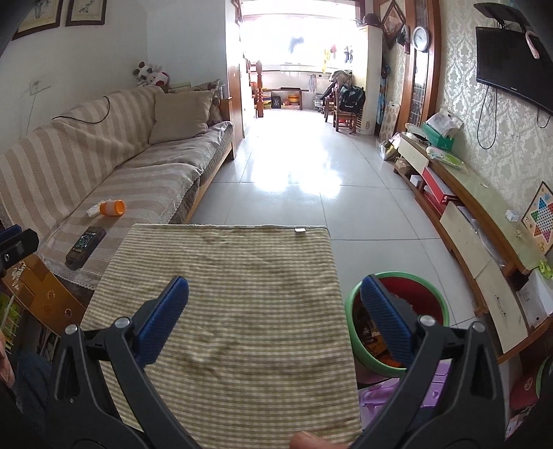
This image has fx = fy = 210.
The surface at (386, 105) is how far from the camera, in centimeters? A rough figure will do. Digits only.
237
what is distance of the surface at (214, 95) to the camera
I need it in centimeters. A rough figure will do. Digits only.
148
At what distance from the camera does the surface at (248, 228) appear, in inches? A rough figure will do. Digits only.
20
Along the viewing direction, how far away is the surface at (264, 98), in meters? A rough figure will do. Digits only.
4.03
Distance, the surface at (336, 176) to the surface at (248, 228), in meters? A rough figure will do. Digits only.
1.34
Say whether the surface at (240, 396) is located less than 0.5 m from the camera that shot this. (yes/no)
Yes.
